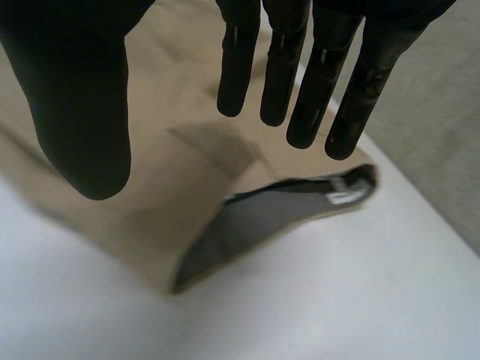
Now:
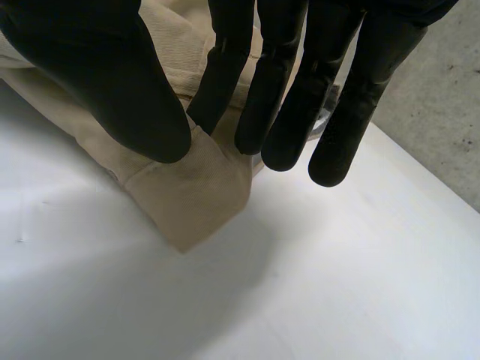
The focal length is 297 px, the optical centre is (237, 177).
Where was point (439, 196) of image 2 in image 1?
[478, 282]
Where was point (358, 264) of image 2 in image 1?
[367, 345]
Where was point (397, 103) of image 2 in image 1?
[446, 175]
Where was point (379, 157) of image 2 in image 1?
[416, 231]
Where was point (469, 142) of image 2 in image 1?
out of view
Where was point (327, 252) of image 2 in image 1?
[340, 329]
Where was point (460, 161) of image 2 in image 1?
out of view
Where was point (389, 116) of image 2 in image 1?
[435, 187]
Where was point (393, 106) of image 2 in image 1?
[440, 178]
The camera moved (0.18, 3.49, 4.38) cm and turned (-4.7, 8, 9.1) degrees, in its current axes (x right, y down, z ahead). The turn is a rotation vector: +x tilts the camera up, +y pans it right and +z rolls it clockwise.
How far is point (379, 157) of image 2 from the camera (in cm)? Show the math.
Same point in image 1: (416, 231)
Lens distortion: small
Corrected for the turn = (416, 231) rotated by (4.7, -8, -9.1) degrees = (366, 180)
Parallax in y = 180 - 157 = 23 px
Pixels from centre = 180 - 177 = 3 px
Depth = (focal length × move down - pixels from centre × move ahead) / parallax = (297 × 3.49 - 3 × 4.38) / 23 = (1036.53 - 13.14) / 23 = 1023.39 / 23 = 44.5 cm
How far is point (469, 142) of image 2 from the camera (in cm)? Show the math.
Same point in image 1: out of view, so can't triangulate
Estimated depth ≈ 50.7 cm
